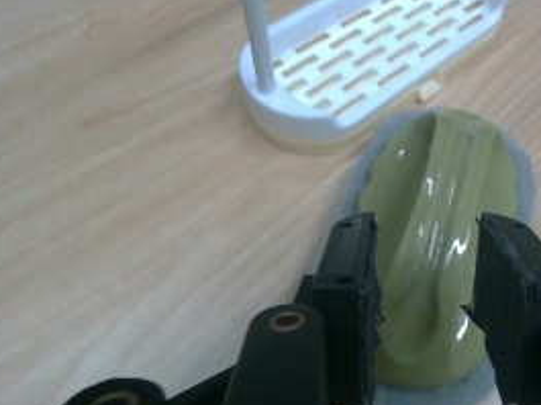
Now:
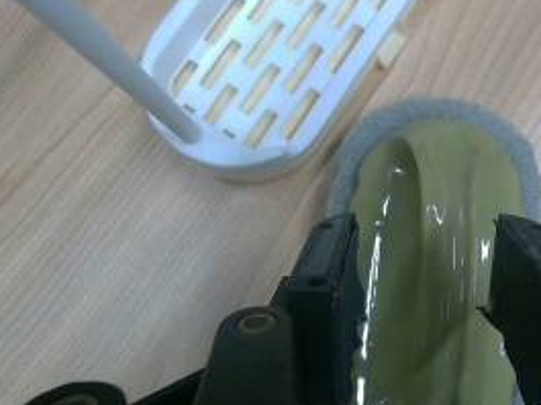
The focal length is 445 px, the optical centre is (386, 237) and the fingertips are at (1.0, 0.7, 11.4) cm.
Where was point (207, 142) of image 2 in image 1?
[277, 96]
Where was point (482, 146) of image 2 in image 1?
[491, 135]
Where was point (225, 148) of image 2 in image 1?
[288, 103]
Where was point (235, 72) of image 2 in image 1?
[311, 72]
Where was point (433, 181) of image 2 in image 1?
[440, 151]
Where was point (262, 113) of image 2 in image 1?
[320, 99]
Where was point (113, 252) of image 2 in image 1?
[168, 174]
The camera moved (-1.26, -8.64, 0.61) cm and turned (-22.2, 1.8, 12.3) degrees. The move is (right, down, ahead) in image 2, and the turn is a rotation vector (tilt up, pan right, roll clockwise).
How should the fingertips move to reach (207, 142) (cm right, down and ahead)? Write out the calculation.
Same point in image 1: (277, 96)
Lens distortion: small
With the camera's turn undone = (277, 96) rotated by (22.2, -1.8, -12.3) degrees = (180, -96)
Parallax in y = -96 - 142 = -238 px
Pixels from centre = -96 - 237 = -333 px
Depth = (focal length · move down - pixels from centre · move ahead) / parallax = (445 · (-8.64) - (-333) · 0.61) / (-238) = (-3844.8 - (-203.13)) / (-238) = -3641.67 / (-238) = 15.3 cm
Right of the camera = (x - centre x) · depth / focal length = (207 - 386) · 15.3 / 445 = -6.2 cm
Down from the camera = (y - centre y) · depth / focal length = (142 - 237) · 15.3 / 445 = -3.3 cm
Offset = (right, down, depth) - fingertips = (-6.2, -3.3, 15.3) - (1.0, 0.7, 11.4) = (-7.2, -4.0, 3.9) cm
If I closed now, would that point be between the fingertips? no
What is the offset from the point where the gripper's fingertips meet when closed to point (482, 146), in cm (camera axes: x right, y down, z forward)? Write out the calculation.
Same point in image 1: (491, 135)
Lens distortion: small
With the camera's turn undone = (491, 135) rotated by (22.2, -1.8, -12.3) degrees = (446, -98)
Parallax in y = -98 - 146 = -244 px
Pixels from centre = -98 - 237 = -335 px
Depth = (focal length · move down - pixels from centre · move ahead) / parallax = (445 · (-8.64) - (-335) · 0.61) / (-244) = (-3844.8 - (-204.35)) / (-244) = -3640.45 / (-244) = 14.9 cm
Right of the camera = (x - centre x) · depth / focal length = (482 - 386) · 14.9 / 445 = 3.2 cm
Down from the camera = (y - centre y) · depth / focal length = (146 - 237) · 14.9 / 445 = -3.0 cm
Offset = (right, down, depth) - fingertips = (3.2, -3.0, 14.9) - (1.0, 0.7, 11.4) = (2.2, -3.7, 3.5) cm
If I closed now, would that point be between the fingertips? no
